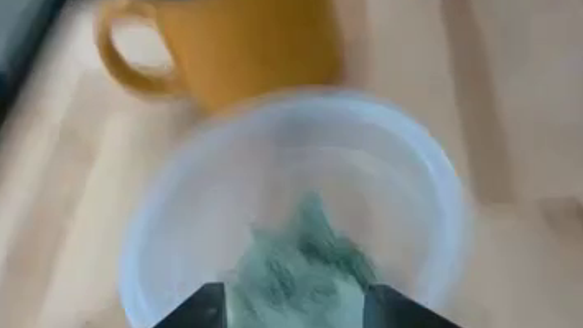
the spot at pixel column 580, row 188 depth from viewpoint (cm)	23.8
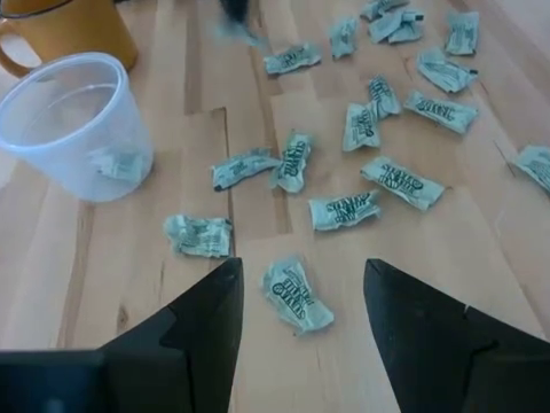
the spot at pixel column 292, row 348 depth from viewpoint (cm)	22.5
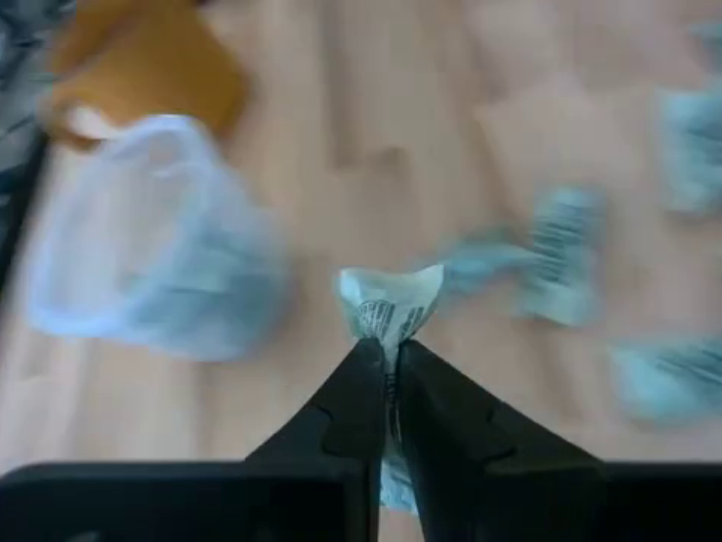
the spot at pixel column 653, row 121 depth from viewpoint (cm)	20.1
